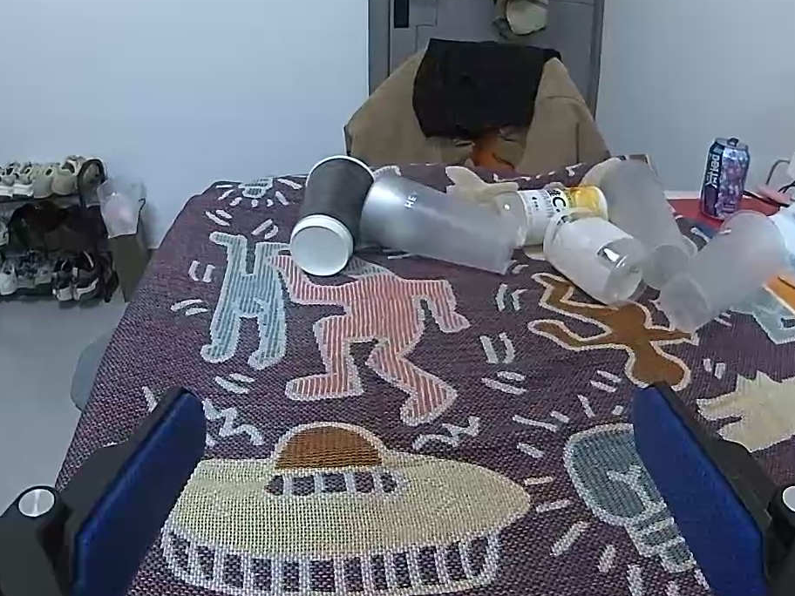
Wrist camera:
> Is the measured width of the dark paper cup near (x=337, y=186) below 3 centimeters?
A) No
B) Yes
A) No
> Tell me the move, in the camera's own directions (left/right, up/down, forward/back), that brings the white lid near (x=322, y=245) to where the dark paper cup near (x=337, y=186) is.
A) 0.8 centimeters to the right, 6.2 centimeters down, 4.6 centimeters forward
B) 0.8 centimeters to the right, 6.2 centimeters up, 4.6 centimeters forward
B) 0.8 centimeters to the right, 6.2 centimeters up, 4.6 centimeters forward
> Tell me whether the dark paper cup near (x=337, y=186) is left or right of the frosted cup near (x=744, y=257) in the image.
A) left
B) right
A) left
